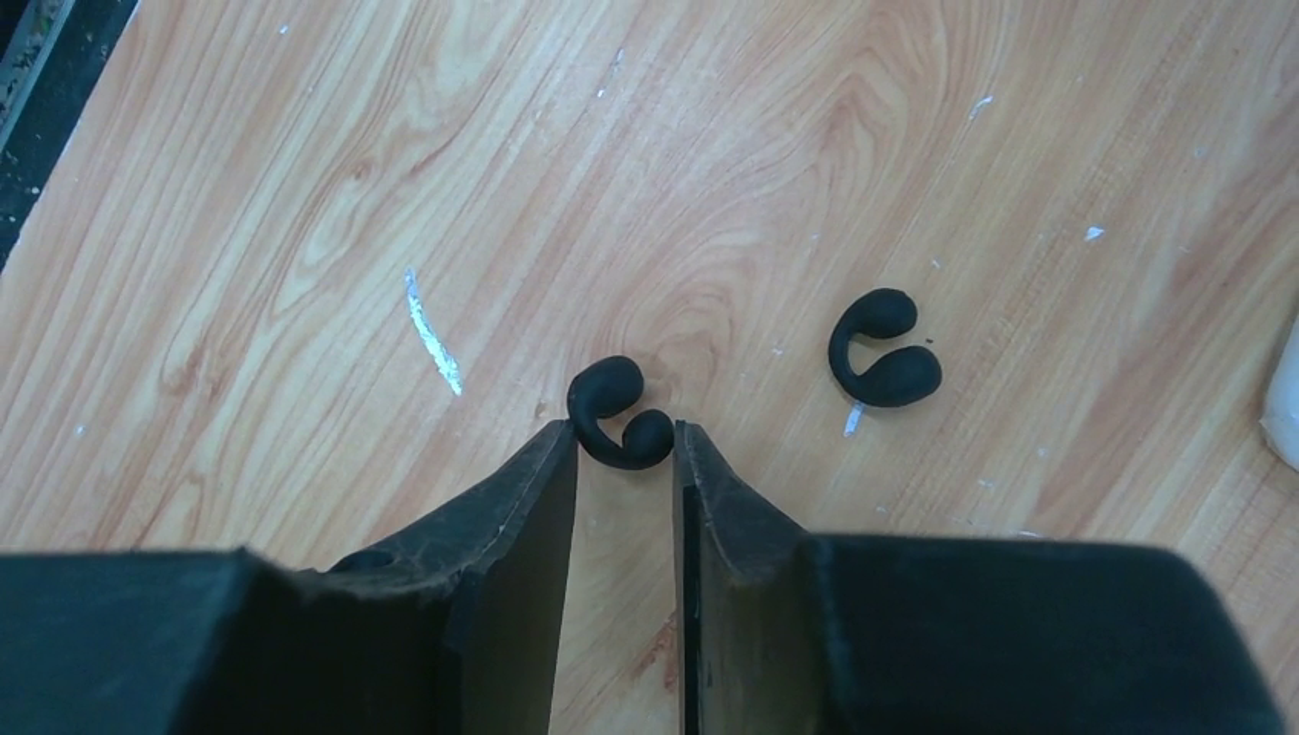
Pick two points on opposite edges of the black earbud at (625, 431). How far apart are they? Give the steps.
Physical span: about 2.7 cm
Endpoints: (587, 369), (647, 467)
Span in pixels = sqrt((647 - 587)^2 + (467 - 369)^2) = 115 px
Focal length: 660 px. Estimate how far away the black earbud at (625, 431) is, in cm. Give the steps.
Distance = focal length * physical span / span in pixels = 660 * 2.7 / 115 = 15.5 cm
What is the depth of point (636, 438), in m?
0.155
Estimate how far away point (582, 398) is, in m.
0.151
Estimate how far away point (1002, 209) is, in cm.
15.4
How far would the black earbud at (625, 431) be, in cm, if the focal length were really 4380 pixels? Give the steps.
Distance = focal length * physical span / span in pixels = 4380 * 2.7 / 115 = 102.8 cm
